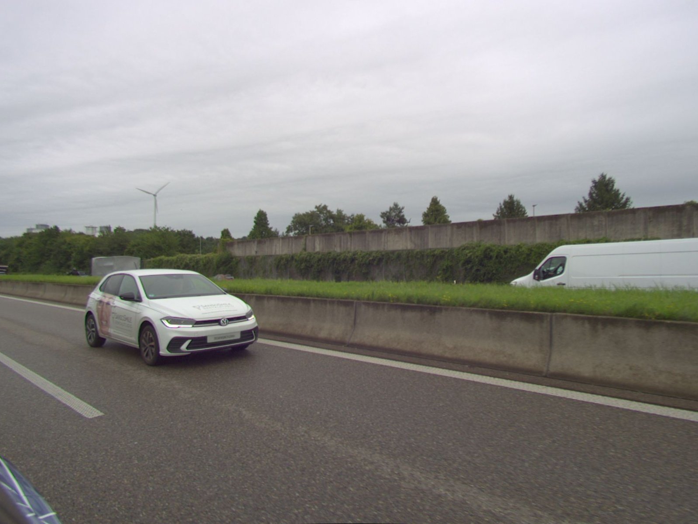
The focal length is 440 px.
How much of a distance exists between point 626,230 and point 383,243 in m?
21.7

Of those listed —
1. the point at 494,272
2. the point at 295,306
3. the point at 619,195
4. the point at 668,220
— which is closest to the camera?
the point at 295,306

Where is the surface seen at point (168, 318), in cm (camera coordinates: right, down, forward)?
(-371, 112, 903)

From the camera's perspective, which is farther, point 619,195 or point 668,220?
point 619,195

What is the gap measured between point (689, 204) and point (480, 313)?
29892mm

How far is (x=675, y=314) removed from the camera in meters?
5.00

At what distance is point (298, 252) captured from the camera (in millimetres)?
53851

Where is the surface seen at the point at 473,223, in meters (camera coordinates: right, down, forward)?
(10.99, -3.32, 38.11)

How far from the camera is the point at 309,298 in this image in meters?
9.14

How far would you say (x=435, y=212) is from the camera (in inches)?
1738

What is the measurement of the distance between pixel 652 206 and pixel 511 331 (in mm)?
30016

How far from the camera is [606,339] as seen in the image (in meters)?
5.31

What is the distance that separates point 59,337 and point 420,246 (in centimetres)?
3476

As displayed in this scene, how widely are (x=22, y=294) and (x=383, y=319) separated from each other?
1010 inches

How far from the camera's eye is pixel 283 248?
5582cm

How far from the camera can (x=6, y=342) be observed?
929 cm

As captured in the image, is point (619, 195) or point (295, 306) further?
point (619, 195)

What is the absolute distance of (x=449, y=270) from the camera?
38.7m

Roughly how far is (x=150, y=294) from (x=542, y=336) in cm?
786

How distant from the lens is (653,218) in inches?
1151

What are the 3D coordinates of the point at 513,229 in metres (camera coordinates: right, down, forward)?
(13.59, -2.67, 35.72)

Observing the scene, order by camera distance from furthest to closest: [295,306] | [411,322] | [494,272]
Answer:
[494,272] > [295,306] > [411,322]

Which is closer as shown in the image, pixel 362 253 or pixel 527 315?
pixel 527 315
